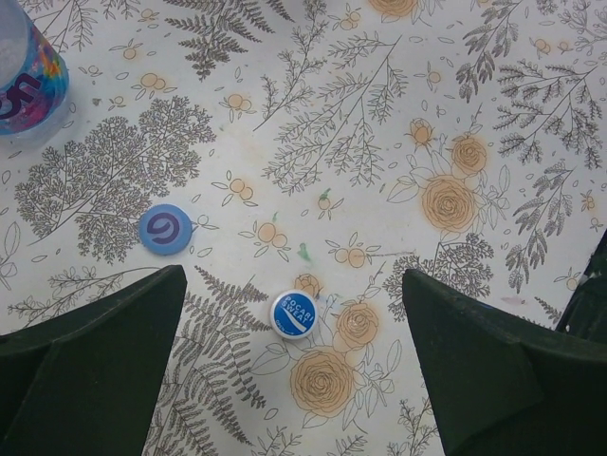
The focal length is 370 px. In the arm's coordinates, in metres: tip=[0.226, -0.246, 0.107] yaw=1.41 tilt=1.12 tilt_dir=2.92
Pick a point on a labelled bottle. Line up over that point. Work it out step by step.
Labelled bottle: at (34, 78)
Where the gripper would land: (276, 292)
Error right in the picture ≈ -0.132 m
Error up in the picture ≈ 0.103 m
Picture right, in the arm's axes = (cos(yaw), sin(yaw)) = (cos(1.41), sin(1.41)) = (0.160, 0.987)
Picture up, in the arm's axes = (-sin(yaw), cos(yaw)) = (-0.987, 0.160)
Move = error right · picture right + error up · picture up = -0.132 · (0.160, 0.987) + 0.103 · (-0.987, 0.160) = (-0.123, -0.114) m
New position = tip + move = (0.226, -0.246) + (-0.123, -0.114) = (0.103, -0.360) m
Length of the move = √((-0.123)² + (-0.114)²) = 0.168 m
Lined up already (within 0.02 m)? 0.168 ≥ 0.02, so no
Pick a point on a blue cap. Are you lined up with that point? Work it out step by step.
Blue cap: at (165, 227)
Where the gripper would land: (276, 292)
Error right in the picture ≈ -0.069 m
Error up in the picture ≈ 0.037 m
Picture right, in the arm's axes = (cos(yaw), sin(yaw)) = (cos(1.41), sin(1.41)) = (0.160, 0.987)
Picture up, in the arm's axes = (-sin(yaw), cos(yaw)) = (-0.987, 0.160)
Move = error right · picture right + error up · picture up = -0.069 · (0.160, 0.987) + 0.037 · (-0.987, 0.160) = (-0.048, -0.062) m
New position = tip + move = (0.226, -0.246) + (-0.048, -0.062) = (0.178, -0.308) m
Length of the move = √((-0.048)² + (-0.062)²) = 0.078 m
Lined up (within 0.02 m)? 0.078 ≥ 0.02, so no
